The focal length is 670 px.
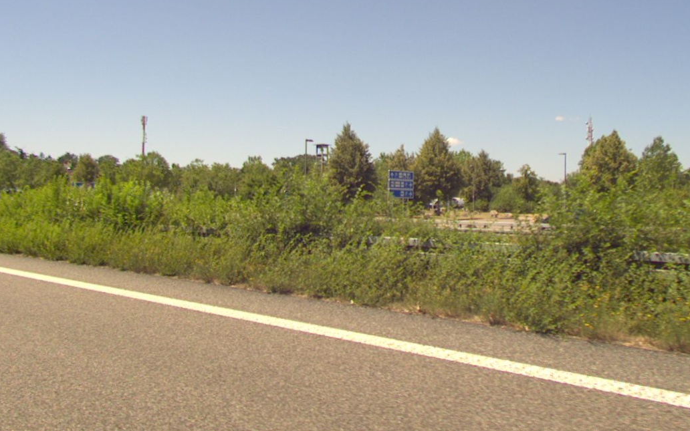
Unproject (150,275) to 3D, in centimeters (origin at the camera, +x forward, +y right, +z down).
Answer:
(1201, -345, 103)

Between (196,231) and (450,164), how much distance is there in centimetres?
5374

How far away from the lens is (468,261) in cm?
839

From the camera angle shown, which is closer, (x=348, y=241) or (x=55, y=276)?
(x=348, y=241)

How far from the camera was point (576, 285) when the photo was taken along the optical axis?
7429 mm

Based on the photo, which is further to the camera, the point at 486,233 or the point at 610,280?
the point at 486,233

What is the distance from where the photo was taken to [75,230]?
14979 millimetres

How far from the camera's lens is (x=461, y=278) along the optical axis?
8.44m

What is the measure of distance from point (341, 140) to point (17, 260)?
51.1m

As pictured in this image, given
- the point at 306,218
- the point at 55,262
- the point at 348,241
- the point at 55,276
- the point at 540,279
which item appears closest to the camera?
the point at 540,279

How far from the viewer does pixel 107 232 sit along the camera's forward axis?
45.6 feet

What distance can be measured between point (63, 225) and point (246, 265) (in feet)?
24.2

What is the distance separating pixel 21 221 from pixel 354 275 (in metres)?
11.8

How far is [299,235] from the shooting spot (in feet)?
36.9

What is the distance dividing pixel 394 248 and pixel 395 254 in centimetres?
24

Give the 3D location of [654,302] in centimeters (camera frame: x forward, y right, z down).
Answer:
(686, 321, 87)

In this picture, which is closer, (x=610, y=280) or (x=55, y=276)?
(x=610, y=280)

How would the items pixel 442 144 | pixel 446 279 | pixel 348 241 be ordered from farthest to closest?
1. pixel 442 144
2. pixel 348 241
3. pixel 446 279

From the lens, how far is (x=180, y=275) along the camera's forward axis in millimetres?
11510

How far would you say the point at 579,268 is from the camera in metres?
6.96

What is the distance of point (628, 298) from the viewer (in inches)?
275

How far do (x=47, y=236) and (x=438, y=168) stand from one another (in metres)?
51.8

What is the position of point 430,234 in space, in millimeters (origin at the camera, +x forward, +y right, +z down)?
(9689, 1257, 270)
